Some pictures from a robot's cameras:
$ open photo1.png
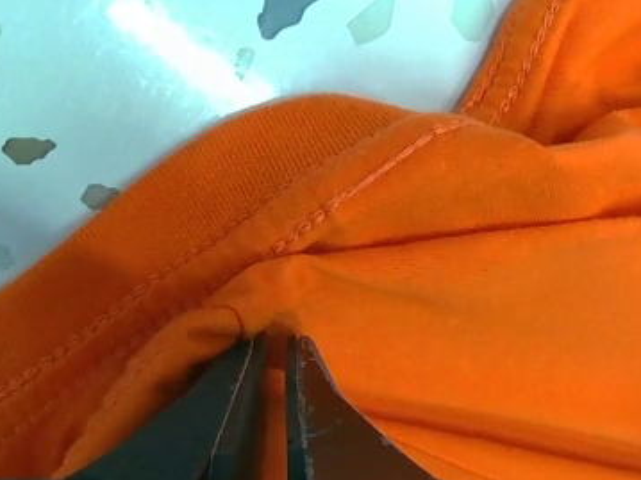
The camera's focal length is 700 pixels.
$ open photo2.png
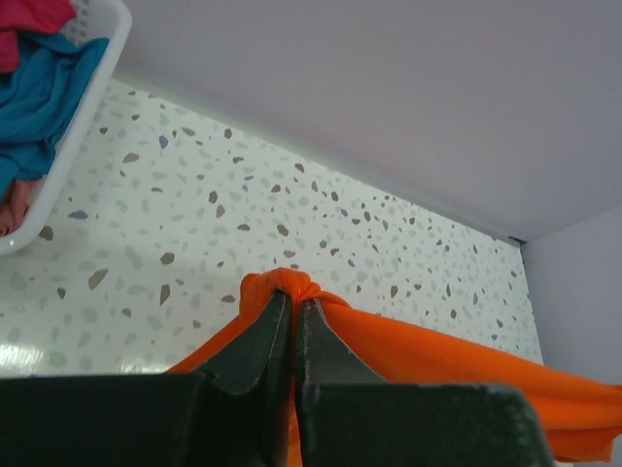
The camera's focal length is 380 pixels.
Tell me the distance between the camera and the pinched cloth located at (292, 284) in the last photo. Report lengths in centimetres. around 14.1 cm
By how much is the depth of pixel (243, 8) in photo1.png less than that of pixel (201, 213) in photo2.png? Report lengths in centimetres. 37.9 cm
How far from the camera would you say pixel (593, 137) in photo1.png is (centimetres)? around 16.5 cm
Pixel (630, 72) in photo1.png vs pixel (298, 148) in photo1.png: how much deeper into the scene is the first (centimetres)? around 3.6 cm
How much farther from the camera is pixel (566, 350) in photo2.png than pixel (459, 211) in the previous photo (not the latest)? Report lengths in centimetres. 62.8 cm
